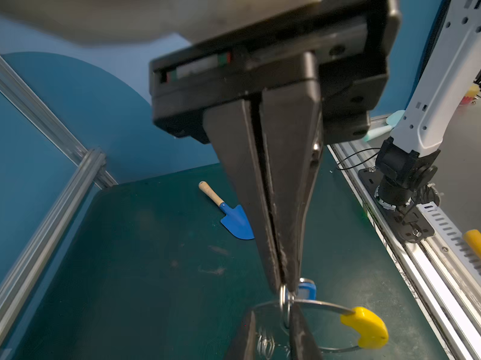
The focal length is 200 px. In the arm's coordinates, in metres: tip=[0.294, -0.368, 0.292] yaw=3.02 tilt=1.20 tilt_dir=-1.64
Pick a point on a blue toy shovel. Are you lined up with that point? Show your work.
Blue toy shovel: pixel (235, 221)
Spot straight below the gripper: below the picture
Gap right in the picture ≈ -0.114 m
Gap up in the picture ≈ 0.253 m
Picture right, in the arm's axes = (cos(yaw), sin(yaw)) = (cos(3.02), sin(3.02)) = (-0.993, 0.121)
Picture up, in the arm's axes = (-sin(yaw), cos(yaw)) = (-0.121, -0.993)
Move = gap right * picture right + gap up * picture up = -0.114 * (-0.993, 0.121) + 0.253 * (-0.121, -0.993) = (0.083, -0.265) m
Target = tip + move = (0.294, -0.368) + (0.083, -0.265) = (0.377, -0.633) m
Length of the move = sqrt(0.083^2 + (-0.265)^2) = 0.278 m
Lined up (within 0.02 m)? 0.278 >= 0.02, so no
